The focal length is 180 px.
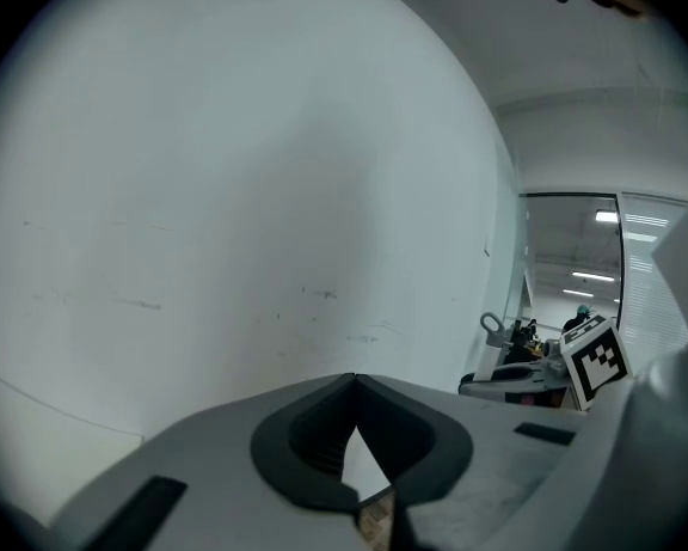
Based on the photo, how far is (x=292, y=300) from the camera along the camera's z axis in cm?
28.4

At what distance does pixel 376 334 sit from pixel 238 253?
314 mm

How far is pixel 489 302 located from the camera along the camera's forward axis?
32.56 inches

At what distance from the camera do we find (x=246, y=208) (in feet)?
0.773

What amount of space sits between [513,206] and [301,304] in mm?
1675

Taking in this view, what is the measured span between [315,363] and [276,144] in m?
0.381

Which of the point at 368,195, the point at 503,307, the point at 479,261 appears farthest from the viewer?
the point at 503,307

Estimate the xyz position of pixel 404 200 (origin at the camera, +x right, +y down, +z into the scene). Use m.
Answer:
(0.138, -0.178, 0.393)

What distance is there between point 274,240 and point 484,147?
112.2 cm

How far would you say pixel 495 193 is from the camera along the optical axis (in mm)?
776

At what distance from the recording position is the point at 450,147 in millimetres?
497

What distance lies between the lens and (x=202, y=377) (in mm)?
215

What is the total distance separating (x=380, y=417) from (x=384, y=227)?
348 mm

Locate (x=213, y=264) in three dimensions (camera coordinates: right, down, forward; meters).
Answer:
(-0.179, -0.017, 0.220)

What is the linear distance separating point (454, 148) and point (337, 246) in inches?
23.73

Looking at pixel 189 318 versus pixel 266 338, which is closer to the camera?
pixel 189 318

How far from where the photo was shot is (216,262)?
0.732ft

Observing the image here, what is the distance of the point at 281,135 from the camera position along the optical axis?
0.243 meters

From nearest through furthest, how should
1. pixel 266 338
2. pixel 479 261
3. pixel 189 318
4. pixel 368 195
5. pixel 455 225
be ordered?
pixel 189 318, pixel 266 338, pixel 368 195, pixel 455 225, pixel 479 261

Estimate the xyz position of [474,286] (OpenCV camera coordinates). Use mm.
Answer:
(570, 41, 675)

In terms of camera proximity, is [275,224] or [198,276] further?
[275,224]

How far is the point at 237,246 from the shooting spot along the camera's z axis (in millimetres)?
235

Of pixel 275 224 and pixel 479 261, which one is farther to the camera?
pixel 479 261
